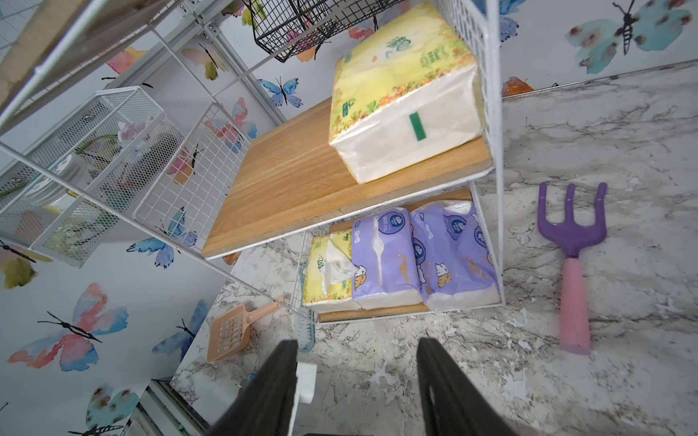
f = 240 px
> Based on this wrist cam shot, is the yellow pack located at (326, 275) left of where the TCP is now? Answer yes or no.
yes
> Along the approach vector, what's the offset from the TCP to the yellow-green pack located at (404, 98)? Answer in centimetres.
9.2 cm more.
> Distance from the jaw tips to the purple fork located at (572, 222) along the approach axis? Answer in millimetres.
About 236 mm, forward only.
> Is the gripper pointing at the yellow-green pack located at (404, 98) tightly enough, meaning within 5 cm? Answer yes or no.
no
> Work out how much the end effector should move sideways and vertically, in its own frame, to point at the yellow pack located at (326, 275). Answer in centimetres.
Move the gripper 4.2 cm left and 16.7 cm down.
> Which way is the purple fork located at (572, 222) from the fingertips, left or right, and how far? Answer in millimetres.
Close to 302 mm right.
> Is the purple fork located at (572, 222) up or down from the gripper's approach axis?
To aim directly at the purple fork located at (572, 222), the end effector must shift, in its own frame, down.
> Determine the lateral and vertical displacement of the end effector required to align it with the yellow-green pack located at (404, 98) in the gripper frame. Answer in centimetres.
You'd move 2.9 cm right and 8.2 cm up.
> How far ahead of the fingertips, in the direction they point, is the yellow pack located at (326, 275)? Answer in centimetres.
Approx. 25.0 cm.
